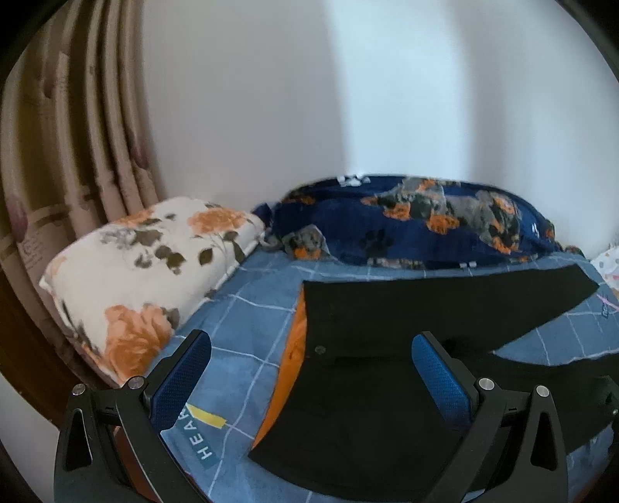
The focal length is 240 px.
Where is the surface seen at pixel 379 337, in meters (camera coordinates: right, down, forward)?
(0.108, 0.118, 0.345)

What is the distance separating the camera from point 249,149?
664 millimetres

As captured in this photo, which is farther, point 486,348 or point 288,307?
point 288,307

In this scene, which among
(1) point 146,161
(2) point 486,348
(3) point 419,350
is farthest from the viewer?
(1) point 146,161

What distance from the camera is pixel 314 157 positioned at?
641 millimetres

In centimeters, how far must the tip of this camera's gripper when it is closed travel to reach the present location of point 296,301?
34.5

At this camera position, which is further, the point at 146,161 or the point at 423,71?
the point at 146,161

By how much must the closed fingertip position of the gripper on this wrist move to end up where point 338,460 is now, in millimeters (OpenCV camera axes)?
(33, 188, 67)

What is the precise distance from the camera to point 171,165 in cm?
74.5

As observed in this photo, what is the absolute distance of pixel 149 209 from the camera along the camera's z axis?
0.610 meters

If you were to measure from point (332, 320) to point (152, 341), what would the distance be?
35.0 centimetres

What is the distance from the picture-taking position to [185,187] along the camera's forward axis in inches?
30.89

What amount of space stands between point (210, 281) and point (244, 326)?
167mm

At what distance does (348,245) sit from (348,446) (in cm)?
41.5

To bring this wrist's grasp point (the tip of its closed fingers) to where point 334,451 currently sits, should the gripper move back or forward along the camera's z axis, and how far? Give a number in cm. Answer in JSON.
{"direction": "forward", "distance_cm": 7.7}

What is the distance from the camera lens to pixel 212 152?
27.20 inches

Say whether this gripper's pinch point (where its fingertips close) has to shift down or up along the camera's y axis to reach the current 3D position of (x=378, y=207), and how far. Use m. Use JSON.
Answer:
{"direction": "up", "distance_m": 0.163}

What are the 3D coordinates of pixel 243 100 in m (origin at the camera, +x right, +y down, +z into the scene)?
(-0.200, -0.489, 0.579)

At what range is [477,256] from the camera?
0.462m

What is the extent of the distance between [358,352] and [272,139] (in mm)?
610

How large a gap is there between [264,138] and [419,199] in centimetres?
47.2

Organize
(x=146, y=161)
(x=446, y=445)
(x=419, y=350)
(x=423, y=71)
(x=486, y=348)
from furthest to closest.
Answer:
1. (x=146, y=161)
2. (x=423, y=71)
3. (x=486, y=348)
4. (x=446, y=445)
5. (x=419, y=350)

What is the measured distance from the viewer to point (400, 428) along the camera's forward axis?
21.6 cm

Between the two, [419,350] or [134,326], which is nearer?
[419,350]

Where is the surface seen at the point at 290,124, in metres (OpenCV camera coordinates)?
(-0.056, -0.394, 0.600)

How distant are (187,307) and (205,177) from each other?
50.0 cm

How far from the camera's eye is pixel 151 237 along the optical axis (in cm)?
51.4
